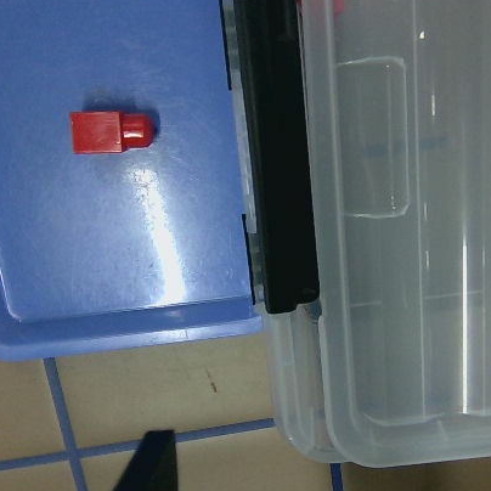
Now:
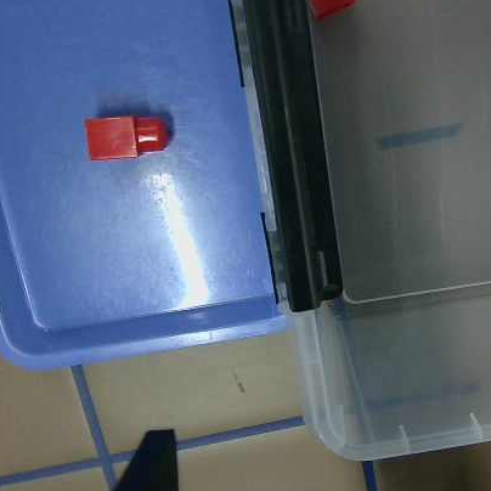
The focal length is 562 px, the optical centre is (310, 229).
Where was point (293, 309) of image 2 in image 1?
[269, 311]
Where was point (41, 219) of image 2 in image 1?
[21, 209]
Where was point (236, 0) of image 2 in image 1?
[227, 4]
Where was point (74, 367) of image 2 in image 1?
[47, 360]
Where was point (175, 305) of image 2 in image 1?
[152, 302]
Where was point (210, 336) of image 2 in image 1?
[185, 334]
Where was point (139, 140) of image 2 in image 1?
[124, 136]
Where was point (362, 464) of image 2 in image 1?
[330, 467]
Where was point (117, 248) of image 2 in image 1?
[96, 242]
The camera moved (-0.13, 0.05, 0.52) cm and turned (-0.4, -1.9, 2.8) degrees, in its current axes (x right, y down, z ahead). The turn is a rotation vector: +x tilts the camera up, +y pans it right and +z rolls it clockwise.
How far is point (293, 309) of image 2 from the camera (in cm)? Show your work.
In image 1: (269, 311)
Lens distortion: small
Corrected for the turn = (269, 311) rotated by (0.4, 1.9, -2.8) degrees = (292, 308)
Shift in x = 292 - 293 = -1 px, too small to triangulate
Depth by eye ≈ 30.9 cm
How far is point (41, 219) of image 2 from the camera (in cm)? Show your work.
In image 1: (21, 209)
Lens distortion: small
Corrected for the turn = (21, 209) rotated by (0.4, 1.9, -2.8) degrees = (43, 219)
Shift in x = 43 - 41 = 2 px, too small to triangulate
Depth by eye ≈ 46.6 cm
